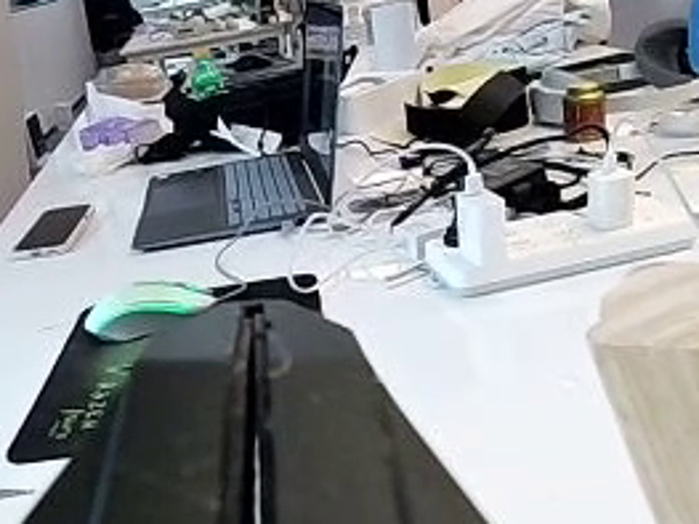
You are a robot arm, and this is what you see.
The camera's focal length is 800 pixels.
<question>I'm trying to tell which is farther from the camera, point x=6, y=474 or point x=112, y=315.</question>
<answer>point x=112, y=315</answer>
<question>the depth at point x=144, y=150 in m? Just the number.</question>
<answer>1.364</answer>
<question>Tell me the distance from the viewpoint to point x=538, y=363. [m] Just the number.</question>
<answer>0.595</answer>
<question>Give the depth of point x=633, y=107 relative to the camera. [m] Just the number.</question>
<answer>1.203</answer>
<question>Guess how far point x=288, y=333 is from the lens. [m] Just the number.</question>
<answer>0.086</answer>
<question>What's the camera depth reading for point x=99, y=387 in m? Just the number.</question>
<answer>0.639</answer>
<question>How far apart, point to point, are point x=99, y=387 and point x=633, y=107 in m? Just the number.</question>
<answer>0.884</answer>
